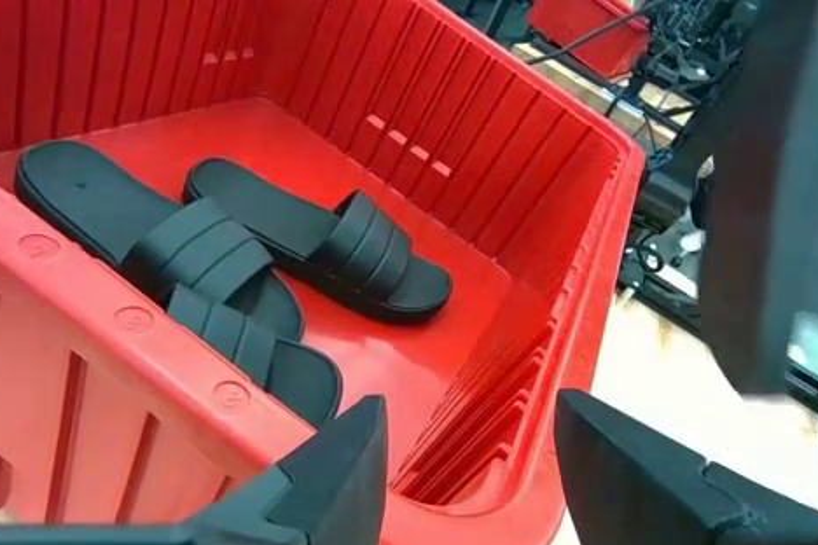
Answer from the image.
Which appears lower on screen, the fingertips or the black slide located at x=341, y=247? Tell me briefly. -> In the image, the fingertips appear lower than the black slide located at x=341, y=247.
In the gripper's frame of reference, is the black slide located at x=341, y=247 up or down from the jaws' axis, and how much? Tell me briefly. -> Move 5.2cm down.
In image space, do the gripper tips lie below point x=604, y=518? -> No.
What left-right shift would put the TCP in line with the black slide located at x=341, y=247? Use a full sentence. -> For the fingers to line up with the black slide located at x=341, y=247, the hand should shift 8.4cm to the left.
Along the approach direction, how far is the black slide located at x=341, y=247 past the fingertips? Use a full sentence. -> The along-axis distance from the fingertips to the black slide located at x=341, y=247 works out to 38.4cm.
